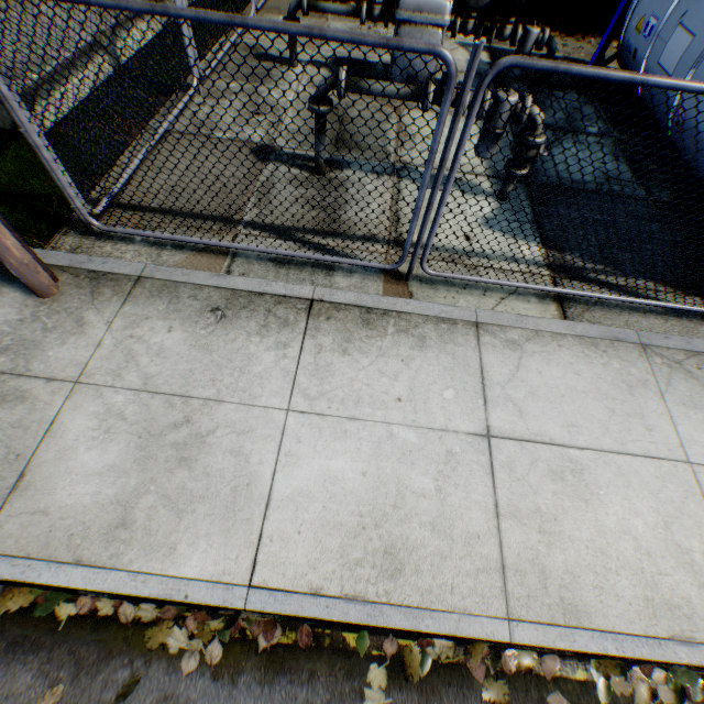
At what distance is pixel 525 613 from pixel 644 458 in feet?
6.04

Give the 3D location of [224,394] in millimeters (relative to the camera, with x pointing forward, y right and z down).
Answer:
(3242, -1170, 390)

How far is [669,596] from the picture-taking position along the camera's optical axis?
8.75ft

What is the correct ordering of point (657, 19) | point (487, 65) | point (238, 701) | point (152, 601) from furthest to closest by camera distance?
point (487, 65), point (657, 19), point (152, 601), point (238, 701)

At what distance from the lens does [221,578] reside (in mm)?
2502

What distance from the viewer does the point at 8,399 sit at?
3.05m

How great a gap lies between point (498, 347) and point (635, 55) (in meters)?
7.34

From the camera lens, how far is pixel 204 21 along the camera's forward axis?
2357 millimetres

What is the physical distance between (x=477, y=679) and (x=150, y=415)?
127 inches

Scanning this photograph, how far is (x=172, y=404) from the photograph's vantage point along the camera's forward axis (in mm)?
3150

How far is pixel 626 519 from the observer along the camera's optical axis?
2.94 metres

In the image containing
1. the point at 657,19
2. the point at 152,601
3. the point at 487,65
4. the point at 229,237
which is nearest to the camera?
the point at 152,601

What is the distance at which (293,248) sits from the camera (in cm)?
433

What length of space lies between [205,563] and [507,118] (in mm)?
5525

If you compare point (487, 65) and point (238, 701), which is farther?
point (487, 65)

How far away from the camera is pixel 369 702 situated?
236cm

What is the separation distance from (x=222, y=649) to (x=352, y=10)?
8.97 meters

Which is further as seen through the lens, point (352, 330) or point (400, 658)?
point (352, 330)

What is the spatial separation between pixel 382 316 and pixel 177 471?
8.00 ft

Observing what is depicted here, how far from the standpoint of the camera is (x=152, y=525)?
8.66 feet

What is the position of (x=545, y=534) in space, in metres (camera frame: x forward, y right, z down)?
(2.83, 1.55, 1.46)

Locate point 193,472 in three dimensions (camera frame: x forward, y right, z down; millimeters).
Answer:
(2861, -1292, 979)
